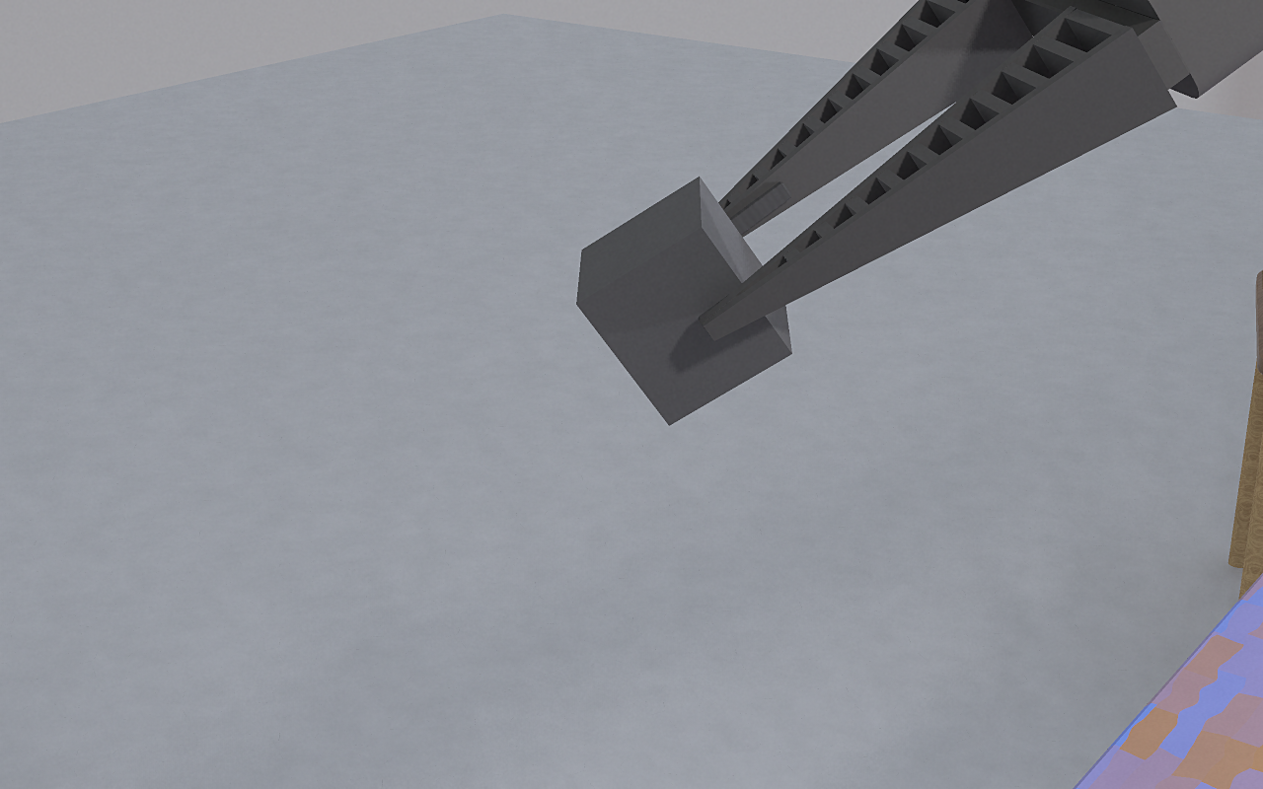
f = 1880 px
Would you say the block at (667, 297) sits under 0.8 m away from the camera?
yes
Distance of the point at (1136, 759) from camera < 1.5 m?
yes
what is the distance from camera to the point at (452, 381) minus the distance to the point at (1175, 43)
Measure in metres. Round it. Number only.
3.1
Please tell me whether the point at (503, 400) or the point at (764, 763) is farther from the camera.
point at (503, 400)
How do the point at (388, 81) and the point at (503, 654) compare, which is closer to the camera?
point at (503, 654)
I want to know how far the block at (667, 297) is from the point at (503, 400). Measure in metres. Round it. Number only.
3.0
